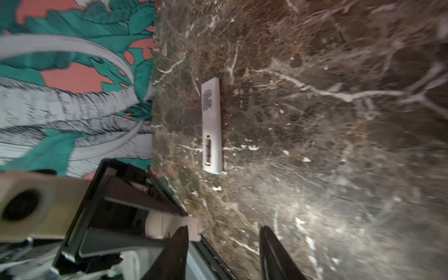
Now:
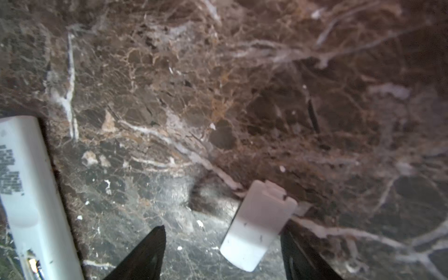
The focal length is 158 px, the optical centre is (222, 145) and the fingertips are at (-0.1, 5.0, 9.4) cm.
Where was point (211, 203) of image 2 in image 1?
[288, 98]
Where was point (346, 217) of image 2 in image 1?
[364, 85]
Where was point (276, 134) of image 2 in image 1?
[322, 51]
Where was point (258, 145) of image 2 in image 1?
[314, 60]
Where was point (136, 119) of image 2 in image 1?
[258, 67]
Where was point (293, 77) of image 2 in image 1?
[331, 22]
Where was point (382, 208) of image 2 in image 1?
[386, 73]
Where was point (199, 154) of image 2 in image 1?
[284, 74]
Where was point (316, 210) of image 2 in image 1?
[345, 85]
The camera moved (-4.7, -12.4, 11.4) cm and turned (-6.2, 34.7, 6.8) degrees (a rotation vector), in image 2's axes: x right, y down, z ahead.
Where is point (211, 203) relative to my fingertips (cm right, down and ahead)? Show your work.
In image 1: (288, 98)
Lens distortion: small
Corrected for the turn = (288, 98) rotated by (6.2, -34.7, -6.8) degrees = (182, 79)
Parallax in y = 79 - 203 = -124 px
Pixels from centre = 79 - 145 = -66 px
Depth = (focal length × move down - pixels from centre × move ahead) / parallax = (158 × (-12.4) - (-66) × 11.4) / (-124) = (-1959.2 - (-752.4)) / (-124) = -1206.8 / (-124) = 9.7 cm
Right of the camera ≈ -0.6 cm
Down from the camera ≈ 3.4 cm
Offset = (right, down, depth) - fingertips = (-0.6, 3.4, 9.7) - (-0.1, 5.0, 9.4) = (-0.5, -1.6, 0.3) cm
Would the fingertips close on that exact spot? maybe
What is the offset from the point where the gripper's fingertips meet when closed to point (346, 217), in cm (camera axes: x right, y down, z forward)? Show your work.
In image 1: (364, 85)
Lens distortion: small
Corrected for the turn = (364, 85) rotated by (6.2, -34.7, -6.8) degrees = (238, 74)
Parallax in y = 74 - 217 = -143 px
Pixels from centre = 74 - 145 = -71 px
Depth = (focal length × move down - pixels from centre × move ahead) / parallax = (158 × (-12.4) - (-71) × 11.4) / (-143) = (-1959.2 - (-809.4)) / (-143) = -1149.8 / (-143) = 8.0 cm
Right of the camera ≈ 6.4 cm
Down from the camera ≈ 3.5 cm
Offset = (right, down, depth) - fingertips = (6.4, 3.5, 8.0) - (-0.1, 5.0, 9.4) = (6.5, -1.5, -1.4) cm
Would the fingertips close on that exact spot? no
